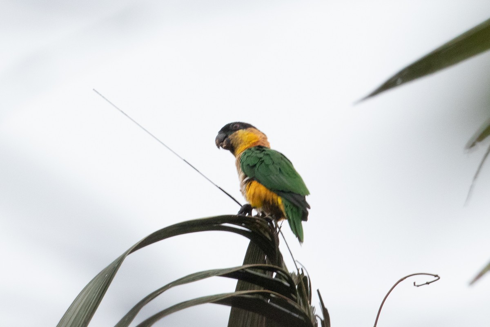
Depth comparison between the surface at (272, 164) and the surface at (484, 37): which is farther? The surface at (272, 164)
Tell me the distance between the camera and the black-headed parrot @ (266, 176). Around 97.9 cm
I'm wondering how far the surface at (484, 37) is from the black-headed parrot @ (266, 176). Around 56.2 cm
Distance from camera to the surface at (464, 49): does it exceed 20 cm? True or false? True
Is the surface at (247, 135) more than 160 cm from where the picture was taken? True or false? False
Now find how far the surface at (247, 135) is from the surface at (464, 49). Around 75.2 cm
